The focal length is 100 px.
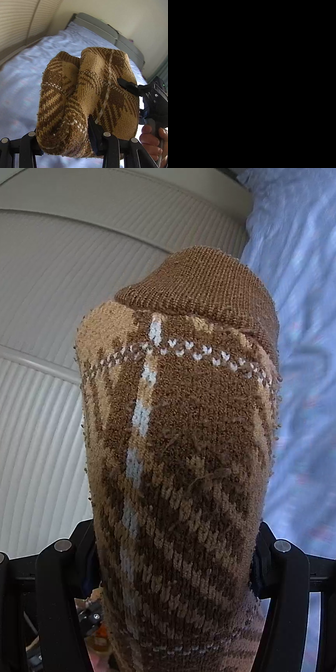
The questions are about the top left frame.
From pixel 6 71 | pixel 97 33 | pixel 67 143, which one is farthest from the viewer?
pixel 97 33

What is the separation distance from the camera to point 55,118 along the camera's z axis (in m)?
0.076

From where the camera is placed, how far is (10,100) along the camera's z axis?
0.197m

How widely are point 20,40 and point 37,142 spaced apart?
4.585 ft

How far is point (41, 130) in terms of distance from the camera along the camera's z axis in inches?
2.52

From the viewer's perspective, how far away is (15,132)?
0.516 ft

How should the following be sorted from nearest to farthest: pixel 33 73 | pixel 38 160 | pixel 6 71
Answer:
pixel 38 160, pixel 6 71, pixel 33 73

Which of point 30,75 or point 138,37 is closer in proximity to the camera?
point 30,75

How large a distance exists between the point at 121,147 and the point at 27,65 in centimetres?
37.3

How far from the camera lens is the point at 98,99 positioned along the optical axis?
11.7 cm

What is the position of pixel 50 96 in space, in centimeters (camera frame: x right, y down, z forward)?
(-3.2, 1.2, 8.6)

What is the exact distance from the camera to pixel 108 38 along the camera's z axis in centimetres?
166.5

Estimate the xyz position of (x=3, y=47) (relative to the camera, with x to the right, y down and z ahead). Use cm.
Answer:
(-84.0, -43.5, 69.5)

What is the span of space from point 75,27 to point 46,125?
1657 millimetres

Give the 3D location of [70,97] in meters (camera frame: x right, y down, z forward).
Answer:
(-0.015, 0.014, 0.098)

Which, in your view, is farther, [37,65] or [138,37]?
[138,37]

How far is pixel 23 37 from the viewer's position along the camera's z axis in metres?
1.009

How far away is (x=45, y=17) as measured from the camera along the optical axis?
50.85 inches

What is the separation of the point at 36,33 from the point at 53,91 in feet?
5.695

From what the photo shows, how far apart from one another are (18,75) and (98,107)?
0.935ft

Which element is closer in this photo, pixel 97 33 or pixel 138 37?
pixel 97 33

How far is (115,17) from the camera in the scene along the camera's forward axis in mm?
1640

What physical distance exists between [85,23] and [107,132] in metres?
1.856
